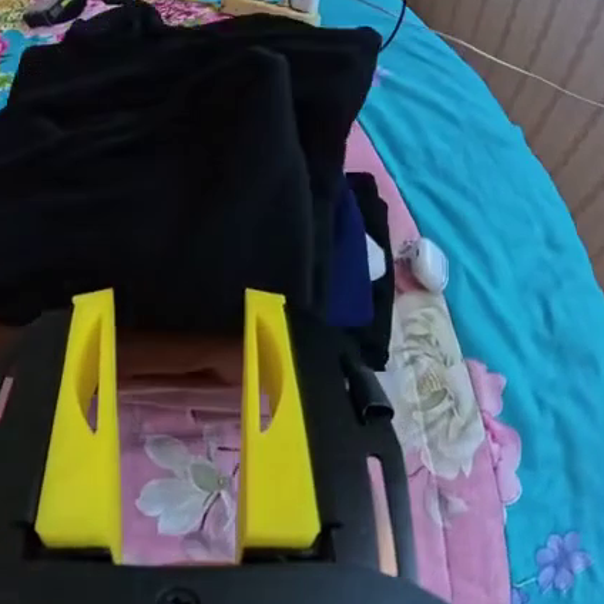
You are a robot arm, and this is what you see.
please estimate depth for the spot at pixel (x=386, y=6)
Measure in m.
0.806 metres
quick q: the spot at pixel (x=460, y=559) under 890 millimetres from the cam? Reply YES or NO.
YES
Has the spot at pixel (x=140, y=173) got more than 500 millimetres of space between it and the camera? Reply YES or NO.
NO
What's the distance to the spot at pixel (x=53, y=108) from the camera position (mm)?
262 millimetres
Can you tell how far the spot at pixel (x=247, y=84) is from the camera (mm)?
237 millimetres
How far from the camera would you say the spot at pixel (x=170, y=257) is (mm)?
236 millimetres
